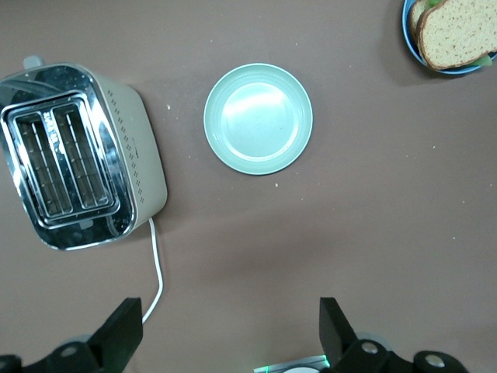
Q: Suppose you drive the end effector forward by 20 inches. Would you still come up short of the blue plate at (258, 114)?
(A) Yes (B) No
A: (B) No
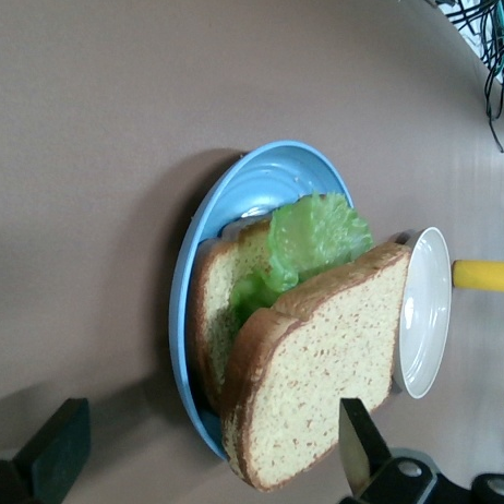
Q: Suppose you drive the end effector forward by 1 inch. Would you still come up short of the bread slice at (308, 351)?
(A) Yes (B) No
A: (A) Yes
